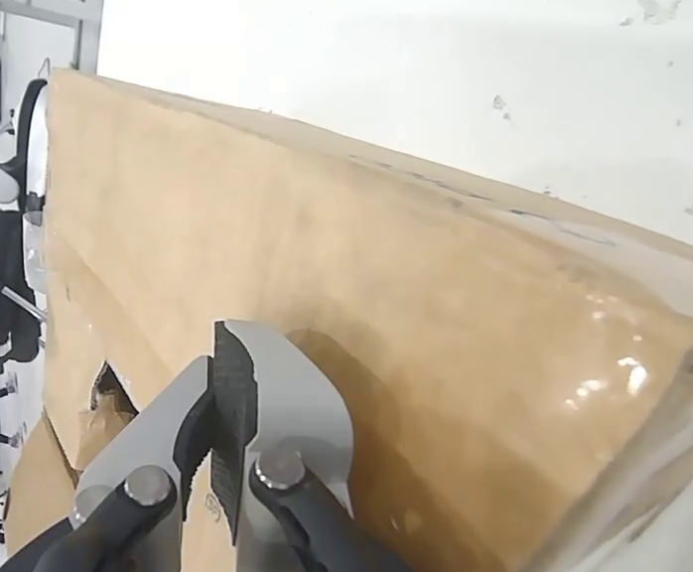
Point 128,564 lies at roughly 2.6 inches from the camera.
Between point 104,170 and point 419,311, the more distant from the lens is point 104,170.
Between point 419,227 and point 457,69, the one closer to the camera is point 419,227.
